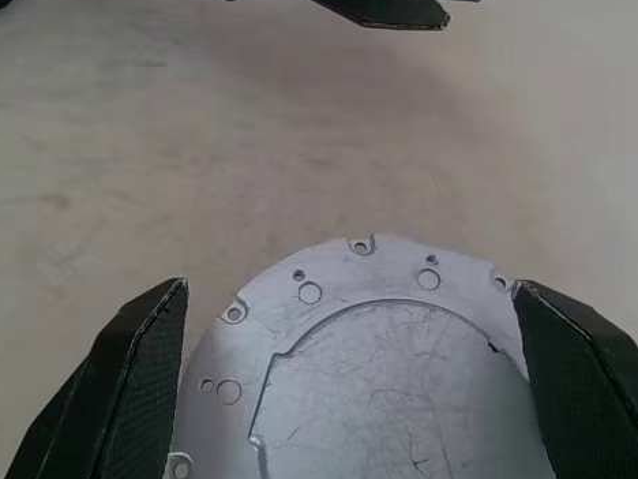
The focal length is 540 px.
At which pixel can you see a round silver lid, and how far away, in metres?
(389,411), 0.095 metres

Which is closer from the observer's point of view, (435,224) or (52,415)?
(52,415)

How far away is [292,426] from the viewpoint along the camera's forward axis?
0.093m

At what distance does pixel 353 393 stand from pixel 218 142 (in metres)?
0.127

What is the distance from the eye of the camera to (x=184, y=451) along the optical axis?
95 millimetres

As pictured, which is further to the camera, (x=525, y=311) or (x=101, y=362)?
(x=525, y=311)

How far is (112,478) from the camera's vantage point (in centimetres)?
6.4

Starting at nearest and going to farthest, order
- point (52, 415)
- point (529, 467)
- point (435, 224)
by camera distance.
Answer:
point (52, 415) → point (529, 467) → point (435, 224)

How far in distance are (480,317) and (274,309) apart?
40 millimetres

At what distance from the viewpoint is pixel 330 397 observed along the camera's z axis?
0.312ft

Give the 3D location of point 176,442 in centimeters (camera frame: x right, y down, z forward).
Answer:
(-2.5, 3.6, 9.5)

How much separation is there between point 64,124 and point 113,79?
0.096 ft

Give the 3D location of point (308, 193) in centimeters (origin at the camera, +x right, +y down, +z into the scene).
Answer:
(-0.4, -1.6, 18.7)

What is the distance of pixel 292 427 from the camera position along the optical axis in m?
0.093

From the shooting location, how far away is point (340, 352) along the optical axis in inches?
3.92

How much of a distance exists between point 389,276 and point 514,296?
0.024m

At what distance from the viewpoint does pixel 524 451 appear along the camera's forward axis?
3.68 inches

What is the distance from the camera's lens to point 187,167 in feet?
0.626
